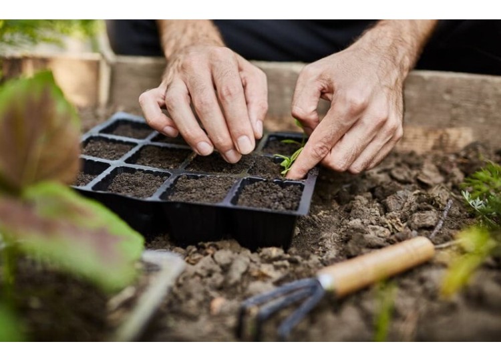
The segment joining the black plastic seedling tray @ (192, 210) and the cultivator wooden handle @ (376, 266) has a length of 161 mm.
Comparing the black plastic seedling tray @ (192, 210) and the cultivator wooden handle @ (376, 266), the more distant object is the black plastic seedling tray.
